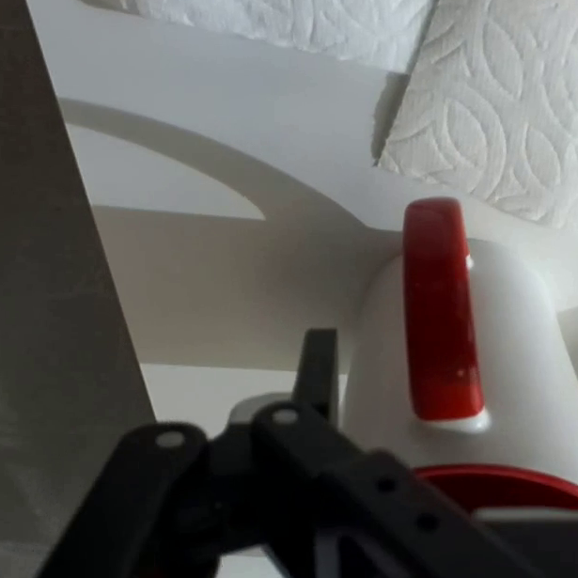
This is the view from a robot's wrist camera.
gripper aperture needed for the red handle? Tell me briefly.
=> 1.5 cm
Check the length of the red handle. Answer in a sentence.
=> I'd say 5.5 cm.
What's the camera depth reading for the mug? Answer in a sentence.
=> The mug sits about 15.6 cm away.
